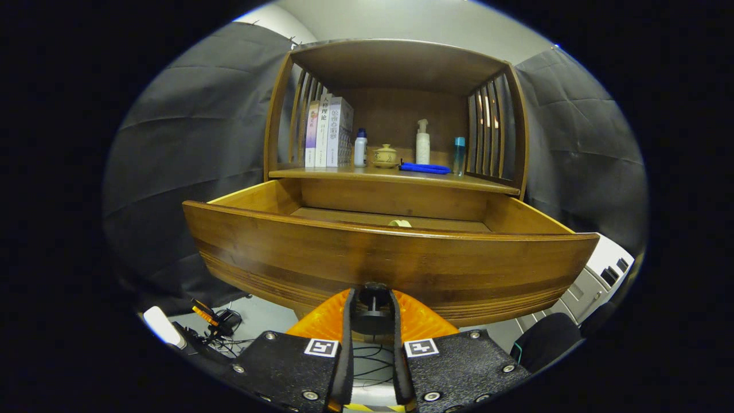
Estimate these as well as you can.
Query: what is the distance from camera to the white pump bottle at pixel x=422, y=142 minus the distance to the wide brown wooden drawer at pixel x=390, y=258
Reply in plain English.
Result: How much farther the white pump bottle at pixel x=422, y=142 is than the wide brown wooden drawer at pixel x=390, y=258 from the camera: 15.2 inches.
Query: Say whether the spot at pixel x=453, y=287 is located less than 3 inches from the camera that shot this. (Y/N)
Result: N.
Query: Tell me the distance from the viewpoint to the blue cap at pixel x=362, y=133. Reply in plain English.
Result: The depth of the blue cap at pixel x=362, y=133 is 20.3 inches.
